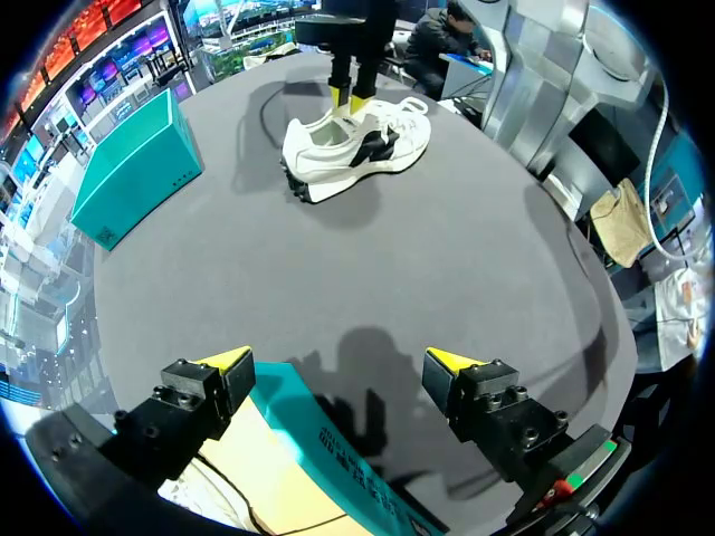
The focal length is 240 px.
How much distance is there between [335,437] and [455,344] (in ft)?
0.596

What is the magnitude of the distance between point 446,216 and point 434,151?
0.529ft

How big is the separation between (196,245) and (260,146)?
23.7 cm

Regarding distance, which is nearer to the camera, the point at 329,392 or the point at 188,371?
the point at 188,371

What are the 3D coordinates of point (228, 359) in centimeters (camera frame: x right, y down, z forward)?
(-5.5, 4.1, 9.0)

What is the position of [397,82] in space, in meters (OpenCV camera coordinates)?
(0.142, -0.564, 0.546)

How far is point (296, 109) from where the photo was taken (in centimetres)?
47.0

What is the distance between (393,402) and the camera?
243 mm

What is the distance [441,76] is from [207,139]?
4.773 feet

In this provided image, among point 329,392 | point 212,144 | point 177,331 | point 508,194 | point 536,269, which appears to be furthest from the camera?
point 212,144

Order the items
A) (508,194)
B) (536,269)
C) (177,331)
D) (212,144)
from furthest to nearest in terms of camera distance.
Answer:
(212,144) → (508,194) → (536,269) → (177,331)

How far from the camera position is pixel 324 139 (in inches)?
12.98

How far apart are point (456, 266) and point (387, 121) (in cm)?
23.8

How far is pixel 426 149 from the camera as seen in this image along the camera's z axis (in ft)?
1.339

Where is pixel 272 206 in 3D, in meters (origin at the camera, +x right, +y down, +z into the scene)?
(-0.123, -0.097, 0.351)

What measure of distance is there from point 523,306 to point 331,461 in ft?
1.076

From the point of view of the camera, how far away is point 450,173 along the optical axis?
15.04 inches

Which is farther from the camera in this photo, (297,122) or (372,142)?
(372,142)

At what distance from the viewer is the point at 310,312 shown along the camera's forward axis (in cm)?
28.7

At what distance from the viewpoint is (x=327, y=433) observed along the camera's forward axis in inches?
7.11

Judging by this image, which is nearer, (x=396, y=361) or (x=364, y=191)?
(x=396, y=361)

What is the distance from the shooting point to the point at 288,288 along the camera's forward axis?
0.299 m

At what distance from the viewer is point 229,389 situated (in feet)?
0.248
